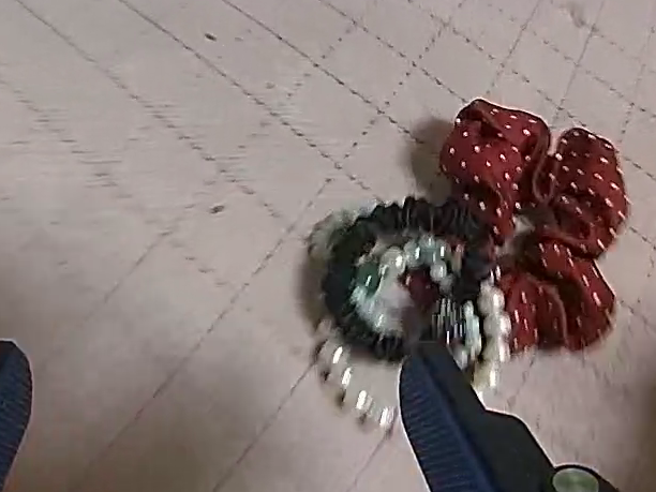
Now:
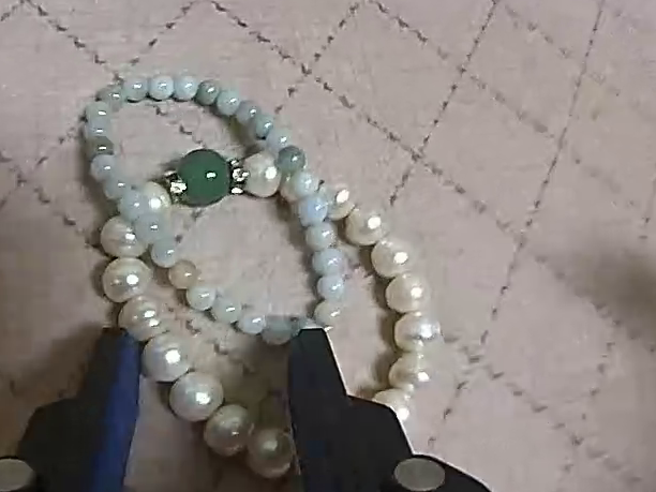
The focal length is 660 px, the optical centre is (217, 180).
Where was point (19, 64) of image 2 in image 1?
[279, 158]
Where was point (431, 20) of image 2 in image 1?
hidden
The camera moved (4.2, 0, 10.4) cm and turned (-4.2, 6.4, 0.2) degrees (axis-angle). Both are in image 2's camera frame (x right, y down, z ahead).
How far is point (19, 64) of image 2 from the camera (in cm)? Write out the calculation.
In image 1: (279, 158)
Lens distortion: too large to triangulate
Estimated depth ≈ 14.8 cm
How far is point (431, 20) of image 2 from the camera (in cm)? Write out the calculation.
In image 1: hidden, so can't triangulate
Estimated depth ≈ 17.4 cm
